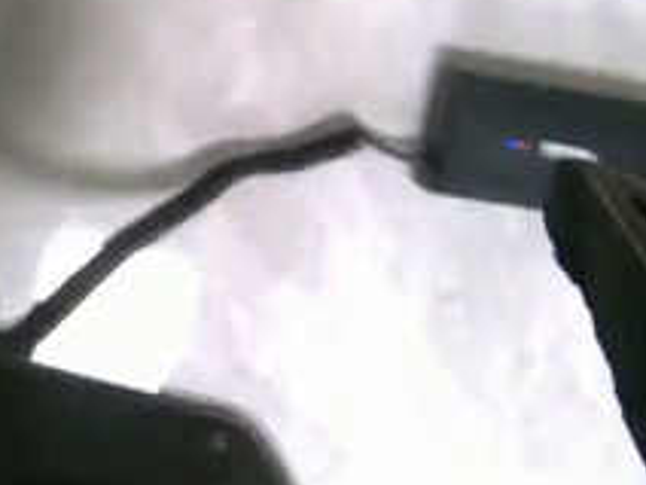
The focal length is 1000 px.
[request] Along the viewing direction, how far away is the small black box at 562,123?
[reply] 81.5 cm, roughly.
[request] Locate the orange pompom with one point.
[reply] This photo doesn't show any orange pompom.
